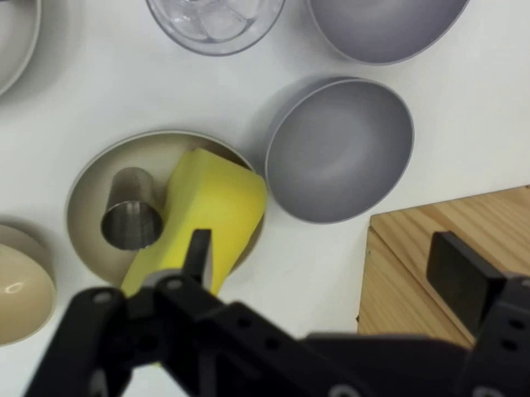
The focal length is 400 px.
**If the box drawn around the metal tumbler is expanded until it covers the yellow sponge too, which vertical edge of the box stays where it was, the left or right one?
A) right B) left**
B

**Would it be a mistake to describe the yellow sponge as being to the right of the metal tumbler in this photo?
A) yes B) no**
B

